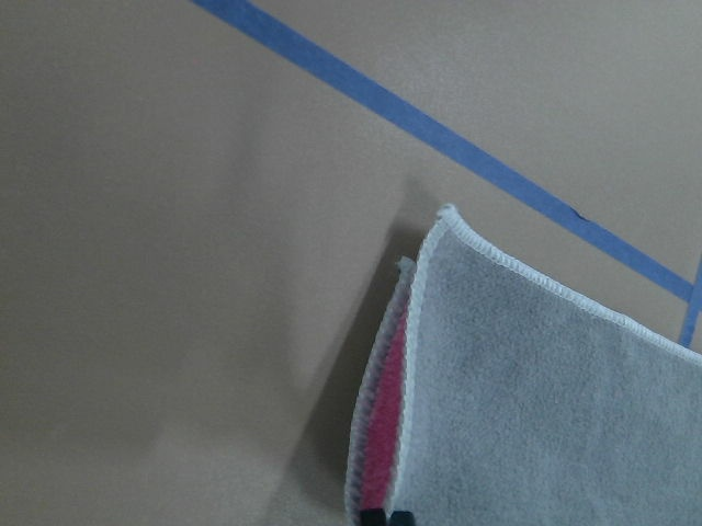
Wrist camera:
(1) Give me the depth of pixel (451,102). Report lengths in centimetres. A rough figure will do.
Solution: Maybe 20cm.
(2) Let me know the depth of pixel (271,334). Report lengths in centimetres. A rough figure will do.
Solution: Depth: 17cm.
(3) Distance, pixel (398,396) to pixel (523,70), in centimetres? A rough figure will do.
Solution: Around 15cm.
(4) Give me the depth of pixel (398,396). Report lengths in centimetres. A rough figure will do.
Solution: 17cm or so.
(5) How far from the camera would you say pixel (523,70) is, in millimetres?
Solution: Estimated at 214mm.
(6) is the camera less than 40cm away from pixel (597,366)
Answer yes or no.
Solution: yes
